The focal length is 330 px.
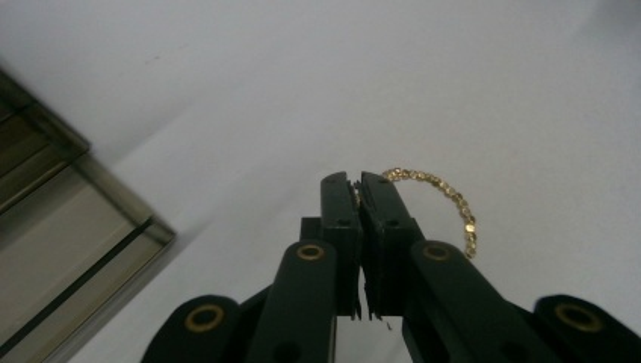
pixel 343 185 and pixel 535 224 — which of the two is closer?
pixel 343 185

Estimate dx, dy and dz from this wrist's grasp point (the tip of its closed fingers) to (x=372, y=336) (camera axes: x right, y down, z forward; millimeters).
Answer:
(13, 59, 28)

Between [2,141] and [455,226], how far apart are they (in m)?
0.228

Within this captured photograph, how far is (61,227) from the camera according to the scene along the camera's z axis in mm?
150

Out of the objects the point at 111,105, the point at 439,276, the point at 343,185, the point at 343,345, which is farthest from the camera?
the point at 111,105

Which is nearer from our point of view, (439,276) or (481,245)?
(439,276)

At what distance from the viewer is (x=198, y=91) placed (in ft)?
0.613

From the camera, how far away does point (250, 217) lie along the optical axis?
0.523 ft

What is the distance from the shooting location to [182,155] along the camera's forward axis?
0.170 m

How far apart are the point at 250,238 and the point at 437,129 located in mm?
119

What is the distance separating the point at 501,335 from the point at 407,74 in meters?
0.177

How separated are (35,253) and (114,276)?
0.037 m

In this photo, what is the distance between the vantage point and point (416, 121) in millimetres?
187

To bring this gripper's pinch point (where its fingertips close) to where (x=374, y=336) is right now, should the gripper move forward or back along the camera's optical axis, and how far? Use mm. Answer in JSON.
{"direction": "forward", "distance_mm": 28}

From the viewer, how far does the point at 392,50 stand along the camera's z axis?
208 mm

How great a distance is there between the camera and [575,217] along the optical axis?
0.556ft

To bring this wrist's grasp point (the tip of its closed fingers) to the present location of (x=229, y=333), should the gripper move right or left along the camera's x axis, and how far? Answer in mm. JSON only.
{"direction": "left", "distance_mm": 25}

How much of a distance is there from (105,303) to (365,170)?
0.134 meters

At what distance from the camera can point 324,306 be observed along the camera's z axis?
0.056 meters

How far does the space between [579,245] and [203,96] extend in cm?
21.4

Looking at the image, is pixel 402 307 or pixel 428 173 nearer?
pixel 402 307

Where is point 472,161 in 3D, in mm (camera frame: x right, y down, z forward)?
(83, -11, 179)

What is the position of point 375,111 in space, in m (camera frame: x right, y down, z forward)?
(0.032, -0.041, 0.189)

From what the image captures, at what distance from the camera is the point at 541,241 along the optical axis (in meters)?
0.163

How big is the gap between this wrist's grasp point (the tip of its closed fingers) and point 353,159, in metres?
0.065

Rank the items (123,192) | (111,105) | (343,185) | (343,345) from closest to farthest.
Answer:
(343,185) → (343,345) → (123,192) → (111,105)

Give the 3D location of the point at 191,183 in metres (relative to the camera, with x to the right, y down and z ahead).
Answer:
(-0.065, 0.001, 0.164)
